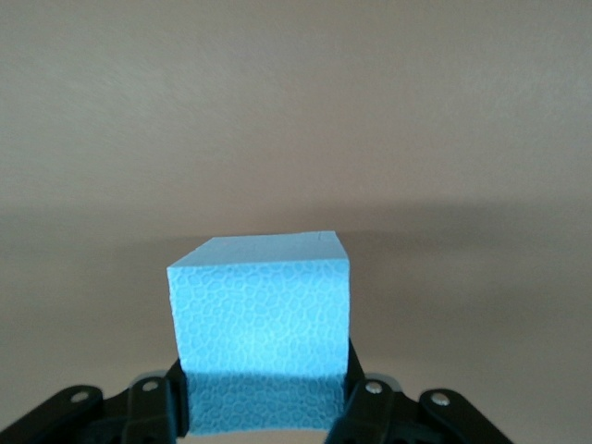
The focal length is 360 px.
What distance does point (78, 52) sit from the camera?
0.20m

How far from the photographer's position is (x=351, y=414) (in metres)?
0.10

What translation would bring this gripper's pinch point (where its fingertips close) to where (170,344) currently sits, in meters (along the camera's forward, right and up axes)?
(0.074, -0.075, -0.021)

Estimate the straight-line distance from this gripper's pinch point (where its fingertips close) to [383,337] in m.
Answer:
0.10

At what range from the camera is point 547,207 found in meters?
0.22

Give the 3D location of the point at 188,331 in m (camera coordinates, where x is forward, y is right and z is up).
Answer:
(0.116, -0.036, -0.035)

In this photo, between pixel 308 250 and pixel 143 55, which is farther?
pixel 143 55

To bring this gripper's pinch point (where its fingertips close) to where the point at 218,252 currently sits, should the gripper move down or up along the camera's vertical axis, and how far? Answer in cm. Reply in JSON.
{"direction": "up", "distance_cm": 4.9}

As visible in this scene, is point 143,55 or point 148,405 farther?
point 143,55

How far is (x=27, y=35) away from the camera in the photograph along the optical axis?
0.20m

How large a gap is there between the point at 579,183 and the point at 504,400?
5.90 inches

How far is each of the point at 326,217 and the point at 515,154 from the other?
0.12 metres

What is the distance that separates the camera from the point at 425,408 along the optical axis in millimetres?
105

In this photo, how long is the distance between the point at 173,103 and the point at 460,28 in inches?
6.65

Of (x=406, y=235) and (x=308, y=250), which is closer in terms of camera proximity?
(x=308, y=250)

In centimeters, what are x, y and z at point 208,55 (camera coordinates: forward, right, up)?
(20.4, -5.1, 9.6)

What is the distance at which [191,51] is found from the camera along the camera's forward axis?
20.4 centimetres

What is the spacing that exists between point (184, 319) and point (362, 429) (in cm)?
6.2

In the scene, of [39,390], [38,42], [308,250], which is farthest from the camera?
[39,390]

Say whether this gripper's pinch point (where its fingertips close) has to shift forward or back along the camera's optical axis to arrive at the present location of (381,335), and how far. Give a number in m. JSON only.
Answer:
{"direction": "forward", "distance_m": 0.070}

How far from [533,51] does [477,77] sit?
0.03 meters

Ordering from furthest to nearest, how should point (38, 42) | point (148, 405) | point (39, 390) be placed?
1. point (39, 390)
2. point (38, 42)
3. point (148, 405)

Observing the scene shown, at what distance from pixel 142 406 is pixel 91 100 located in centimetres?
18.2

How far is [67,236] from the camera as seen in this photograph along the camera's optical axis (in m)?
0.23

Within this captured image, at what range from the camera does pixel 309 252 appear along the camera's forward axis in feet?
0.42

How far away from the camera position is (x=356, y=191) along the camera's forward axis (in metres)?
0.22

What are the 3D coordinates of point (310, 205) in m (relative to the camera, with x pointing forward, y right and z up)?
(0.219, 0.007, 0.011)
